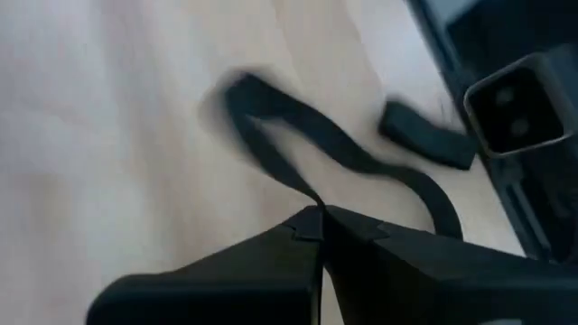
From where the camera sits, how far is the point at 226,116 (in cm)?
14.6

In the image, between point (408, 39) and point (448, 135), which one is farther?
point (408, 39)

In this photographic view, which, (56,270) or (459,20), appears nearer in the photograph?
(56,270)

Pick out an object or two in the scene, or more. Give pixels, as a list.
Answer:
- black rubber band (334, 154)

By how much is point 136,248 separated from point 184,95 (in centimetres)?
7.4

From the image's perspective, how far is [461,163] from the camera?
0.513 feet

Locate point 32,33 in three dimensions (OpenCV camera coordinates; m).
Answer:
(-0.122, -0.062, 0.136)

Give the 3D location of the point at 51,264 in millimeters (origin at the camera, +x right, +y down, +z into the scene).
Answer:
(-98, 41, 118)

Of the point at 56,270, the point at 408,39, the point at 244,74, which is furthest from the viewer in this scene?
the point at 408,39

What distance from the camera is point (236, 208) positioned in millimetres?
137

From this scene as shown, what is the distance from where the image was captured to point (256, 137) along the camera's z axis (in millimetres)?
146

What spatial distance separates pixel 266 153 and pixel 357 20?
0.100m

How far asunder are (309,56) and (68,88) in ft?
0.392

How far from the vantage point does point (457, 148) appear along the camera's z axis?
6.13 inches

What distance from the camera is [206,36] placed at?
15.3 centimetres

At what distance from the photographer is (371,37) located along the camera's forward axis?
17.3cm

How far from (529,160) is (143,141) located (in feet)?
0.640

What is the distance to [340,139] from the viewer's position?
0.508 feet
